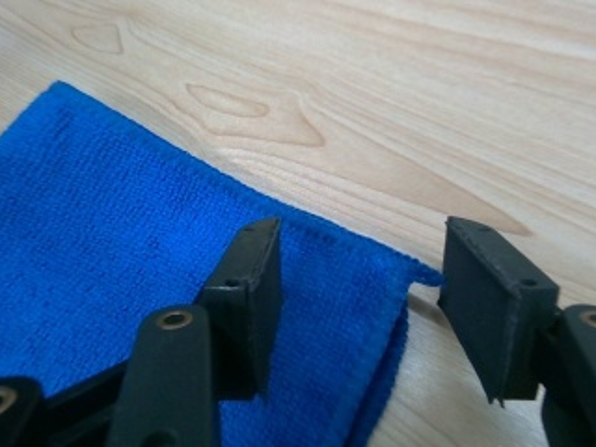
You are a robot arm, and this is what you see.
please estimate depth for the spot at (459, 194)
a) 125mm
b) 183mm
a)
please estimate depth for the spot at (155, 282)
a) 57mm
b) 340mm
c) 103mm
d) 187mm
c)
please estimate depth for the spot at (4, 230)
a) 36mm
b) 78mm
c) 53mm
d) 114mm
d)
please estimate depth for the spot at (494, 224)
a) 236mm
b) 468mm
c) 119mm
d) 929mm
c)
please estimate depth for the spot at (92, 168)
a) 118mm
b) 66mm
a)
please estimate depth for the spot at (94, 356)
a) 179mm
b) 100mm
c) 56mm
b)
